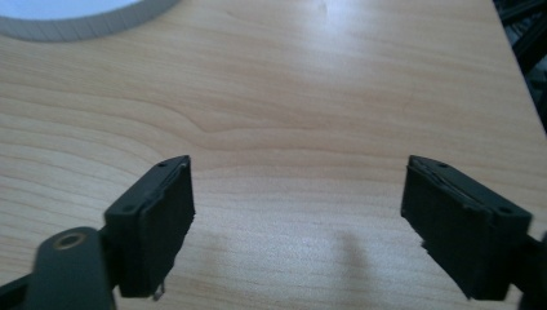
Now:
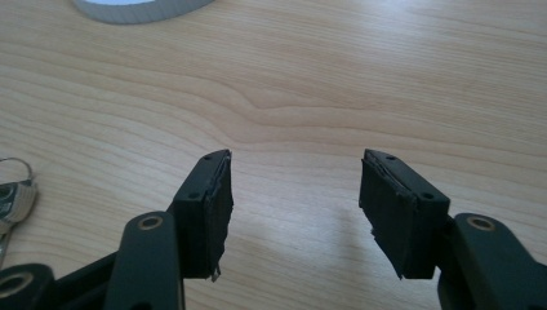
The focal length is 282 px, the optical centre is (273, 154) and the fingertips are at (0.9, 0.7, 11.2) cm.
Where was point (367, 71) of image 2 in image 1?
[314, 91]
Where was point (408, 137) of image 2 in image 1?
[358, 155]
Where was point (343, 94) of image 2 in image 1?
[293, 115]
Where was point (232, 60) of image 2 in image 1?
[175, 81]
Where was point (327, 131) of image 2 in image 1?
[279, 152]
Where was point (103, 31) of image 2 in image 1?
[19, 49]
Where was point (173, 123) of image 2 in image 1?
[108, 152]
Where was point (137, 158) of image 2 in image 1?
[63, 195]
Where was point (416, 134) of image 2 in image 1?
[365, 152]
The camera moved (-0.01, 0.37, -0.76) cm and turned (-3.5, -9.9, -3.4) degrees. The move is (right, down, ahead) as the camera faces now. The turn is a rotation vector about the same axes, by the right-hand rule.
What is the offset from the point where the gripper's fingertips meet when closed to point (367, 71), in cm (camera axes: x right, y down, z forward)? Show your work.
Match in image 1: (314, 91)
Lens distortion: small
Without the rotation = (314, 91) rotated by (3.5, 9.9, 3.4) degrees = (371, 74)
Parallax in x = 371 − 367 = 4 px, too small to triangulate
Depth by eye ≈ 16.9 cm
Right of the camera = (x − centre x) × depth ÷ focal length = (367 − 273) × 16.9 ÷ 282 = 5.6 cm
Down from the camera = (y − centre y) × depth ÷ focal length = (71 − 154) × 16.9 ÷ 282 = -5.0 cm
From the fingertips = (right, down, depth) − fingertips = (5.6, -5.0, 16.9) − (0.9, 0.7, 11.2) = (4.7, -5.7, 5.7) cm
Would the fingertips close on that exact spot? no
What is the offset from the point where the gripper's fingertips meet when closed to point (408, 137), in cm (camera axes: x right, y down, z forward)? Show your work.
Match in image 1: (358, 155)
Lens distortion: small
Without the rotation = (358, 155) rotated by (3.5, 9.9, 3.4) degrees = (415, 144)
Parallax in x = 415 − 408 = 7 px, too small to triangulate
Depth by eye ≈ 14.6 cm
Right of the camera = (x − centre x) × depth ÷ focal length = (408 − 273) × 14.6 ÷ 282 = 7.0 cm
Down from the camera = (y − centre y) × depth ÷ focal length = (137 − 154) × 14.6 ÷ 282 = -0.9 cm
From the fingertips = (right, down, depth) − fingertips = (7.0, -0.9, 14.6) − (0.9, 0.7, 11.2) = (6.1, -1.6, 3.4) cm
Would the fingertips close on that exact spot? no
